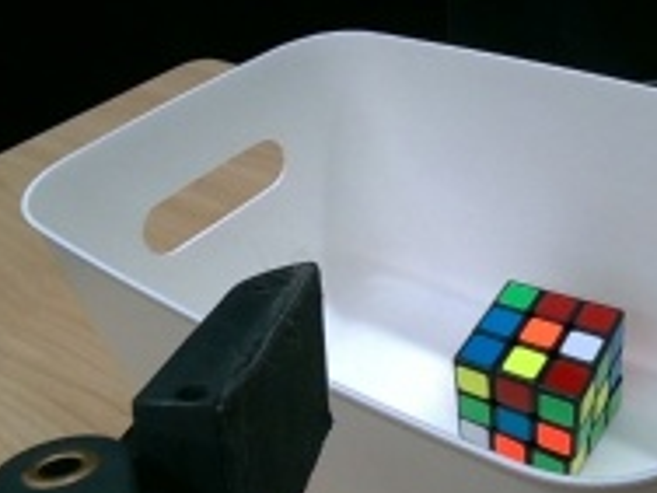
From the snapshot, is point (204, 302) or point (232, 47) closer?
point (204, 302)

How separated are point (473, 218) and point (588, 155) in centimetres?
7.9

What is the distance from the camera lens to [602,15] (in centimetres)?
165.3

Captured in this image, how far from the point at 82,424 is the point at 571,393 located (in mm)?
254

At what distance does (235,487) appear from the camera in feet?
0.244

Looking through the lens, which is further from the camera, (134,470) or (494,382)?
(494,382)

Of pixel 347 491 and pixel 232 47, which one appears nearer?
pixel 347 491

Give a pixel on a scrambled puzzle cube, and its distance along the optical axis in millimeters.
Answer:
(539, 375), 291 millimeters

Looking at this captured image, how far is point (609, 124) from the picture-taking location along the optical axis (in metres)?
0.302

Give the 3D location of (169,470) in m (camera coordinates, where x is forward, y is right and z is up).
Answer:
(0.075, -0.015, -0.021)

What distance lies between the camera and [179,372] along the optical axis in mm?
79

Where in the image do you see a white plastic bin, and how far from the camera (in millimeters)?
[442, 99], 359 millimeters

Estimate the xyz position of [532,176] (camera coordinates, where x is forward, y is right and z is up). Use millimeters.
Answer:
(343, 94, 33)

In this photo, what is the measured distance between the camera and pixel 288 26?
52.36 inches

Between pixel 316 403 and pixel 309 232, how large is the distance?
31.7 centimetres

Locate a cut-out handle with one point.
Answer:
(211,194)

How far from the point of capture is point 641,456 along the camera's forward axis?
1.038 feet

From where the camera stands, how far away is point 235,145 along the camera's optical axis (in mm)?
370

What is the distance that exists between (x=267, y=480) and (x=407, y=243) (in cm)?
34.3

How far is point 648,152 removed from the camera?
0.295 metres
